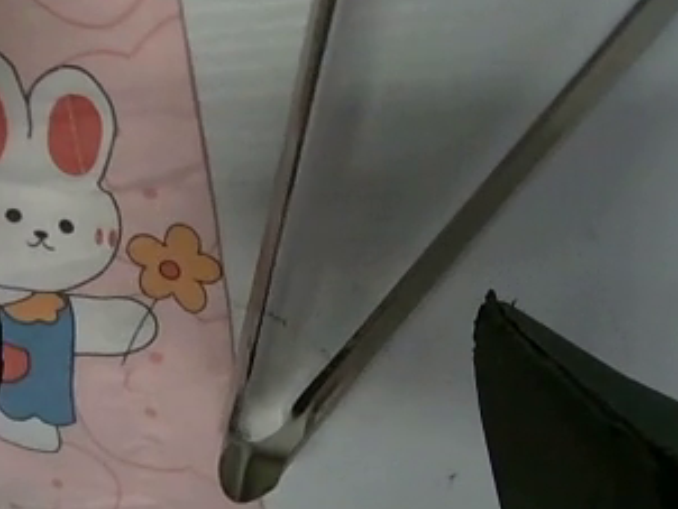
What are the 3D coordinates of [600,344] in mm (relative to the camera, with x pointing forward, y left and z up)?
(236, -68, -23)

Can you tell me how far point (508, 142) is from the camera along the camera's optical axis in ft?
0.693

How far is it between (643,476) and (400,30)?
13.6 centimetres

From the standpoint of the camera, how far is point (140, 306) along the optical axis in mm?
248

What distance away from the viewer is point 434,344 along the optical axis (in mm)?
242

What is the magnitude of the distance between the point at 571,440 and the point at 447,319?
5.17 inches

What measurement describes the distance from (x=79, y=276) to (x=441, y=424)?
0.365ft

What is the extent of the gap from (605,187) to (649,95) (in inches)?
0.95

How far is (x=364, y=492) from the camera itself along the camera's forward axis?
0.272 meters

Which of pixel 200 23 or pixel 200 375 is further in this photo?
pixel 200 375

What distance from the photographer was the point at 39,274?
24.7cm

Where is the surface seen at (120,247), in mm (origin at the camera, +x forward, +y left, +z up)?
(239, 60, 2)

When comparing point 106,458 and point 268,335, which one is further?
point 106,458

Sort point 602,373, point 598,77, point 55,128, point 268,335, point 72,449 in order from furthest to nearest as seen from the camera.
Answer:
point 72,449 > point 268,335 > point 55,128 > point 598,77 > point 602,373

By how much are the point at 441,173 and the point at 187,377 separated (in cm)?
9.9

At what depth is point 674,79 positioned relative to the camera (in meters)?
0.199

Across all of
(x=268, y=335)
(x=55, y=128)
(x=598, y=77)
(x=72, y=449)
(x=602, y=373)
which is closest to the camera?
(x=602, y=373)

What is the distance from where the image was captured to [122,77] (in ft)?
0.704

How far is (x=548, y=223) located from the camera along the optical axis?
0.723 feet

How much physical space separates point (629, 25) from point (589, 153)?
0.031m

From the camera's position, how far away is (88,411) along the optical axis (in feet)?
0.887

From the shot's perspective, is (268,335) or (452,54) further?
(268,335)

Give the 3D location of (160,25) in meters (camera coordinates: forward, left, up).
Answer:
(0.207, 0.043, 0.055)
